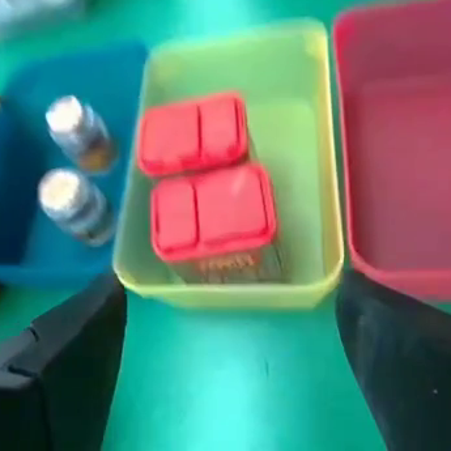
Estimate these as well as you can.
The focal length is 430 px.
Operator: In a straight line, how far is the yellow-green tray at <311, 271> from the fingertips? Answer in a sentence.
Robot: From the end effector fingertips to the yellow-green tray at <311, 271> it is 18.3 centimetres.
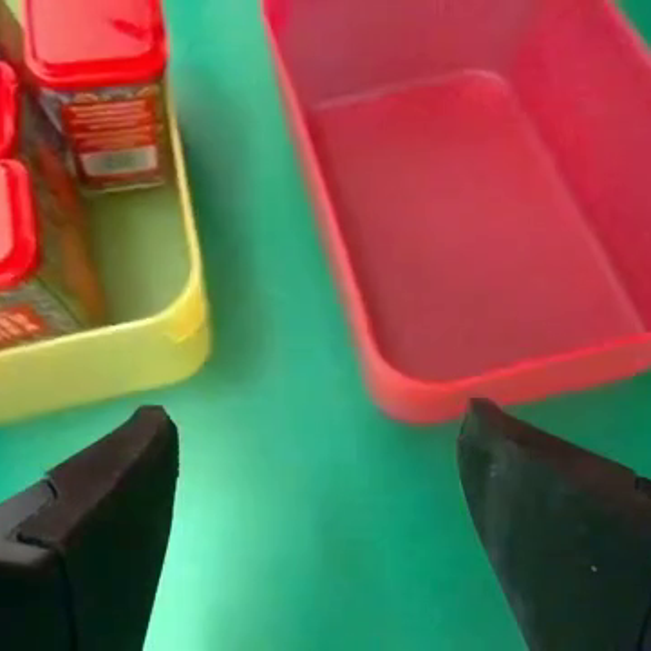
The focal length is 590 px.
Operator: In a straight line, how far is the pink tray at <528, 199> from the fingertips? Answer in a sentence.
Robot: From the end effector fingertips to the pink tray at <528, 199> it is 20.4 centimetres.
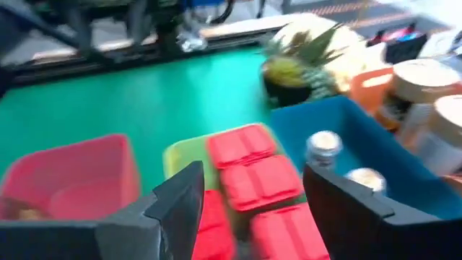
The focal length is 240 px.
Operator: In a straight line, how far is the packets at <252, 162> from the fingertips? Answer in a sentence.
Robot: From the end effector fingertips to the packets at <252, 162> it is 12.1 centimetres.
